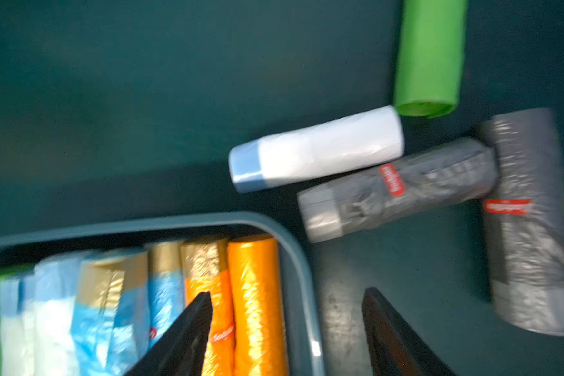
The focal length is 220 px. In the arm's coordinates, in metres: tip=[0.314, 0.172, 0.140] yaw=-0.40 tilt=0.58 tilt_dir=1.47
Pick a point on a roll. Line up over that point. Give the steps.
Roll: pixel (262, 370)
Going straight down, the gripper lands at: (300, 269)
Gap right in the picture ≈ -0.037 m
Gap up in the picture ≈ -0.088 m
Picture right, in the arm's axes = (cos(yaw), sin(yaw)) = (cos(-0.40), sin(-0.40)) = (0.921, -0.389)
Picture up, in the arm's axes = (-sin(yaw), cos(yaw)) = (0.389, 0.921)
Move = gap right × picture right + gap up × picture up = -0.037 × (0.921, -0.389) + (-0.088) × (0.389, 0.921) = (-0.068, -0.067) m
Target = tip + move = (0.314, 0.172) + (-0.068, -0.067) = (0.246, 0.105) m
Length of the move = √((-0.068)² + (-0.067)²) = 0.095 m
Already lined up (within 0.02 m)? 0.095 ≥ 0.02, so no
